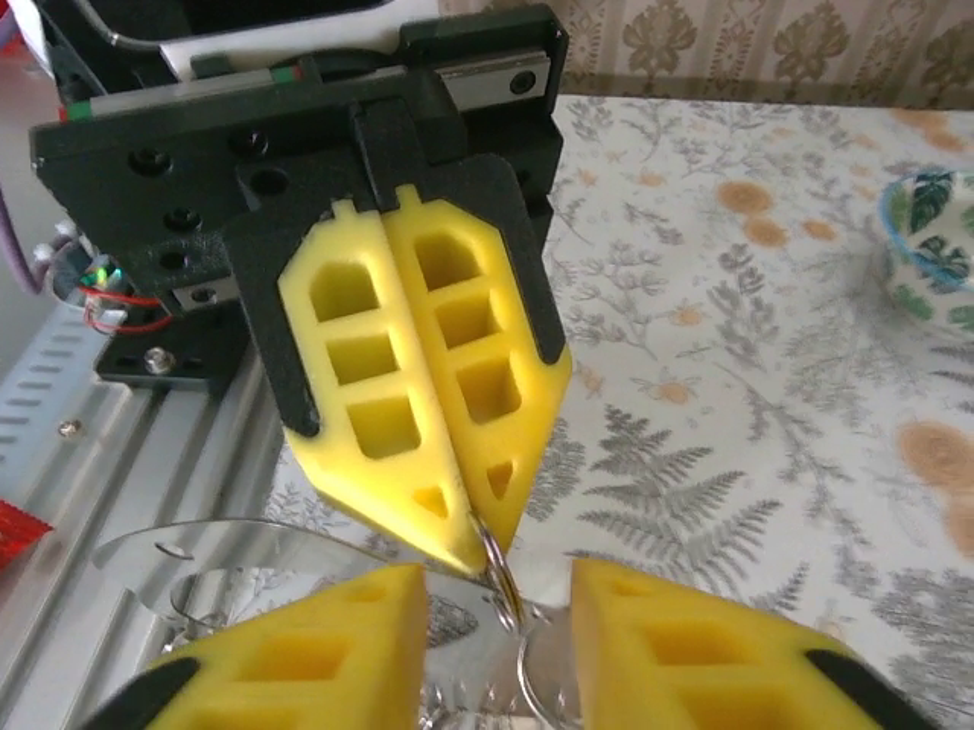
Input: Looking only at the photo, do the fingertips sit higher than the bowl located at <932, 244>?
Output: No.
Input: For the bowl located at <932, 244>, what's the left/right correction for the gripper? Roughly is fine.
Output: Relative to the jaws, the side-to-side position of the bowl located at <932, 244> is 27 cm to the right.
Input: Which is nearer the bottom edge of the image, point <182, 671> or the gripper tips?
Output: Point <182, 671> is closer to the bottom edge than the gripper tips.
